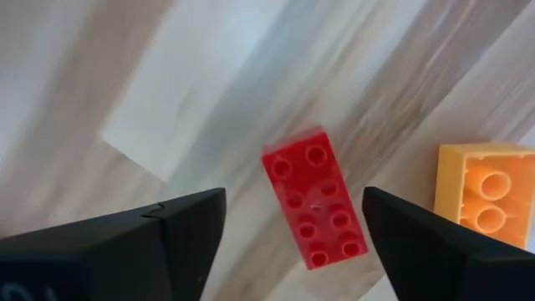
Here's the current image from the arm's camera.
(1) If I put my fingers on the left side of the orange brick at x=486, y=174, from the camera's view, are they between the orange brick at x=486, y=174 and the red block at x=302, y=167?
a: no
b: yes
Solution: b
(2) If this photo were rotated a full 360 degrees, would the red block at x=302, y=167 end up to the left or right of the orange brick at x=486, y=174?
a: right
b: left
Solution: b
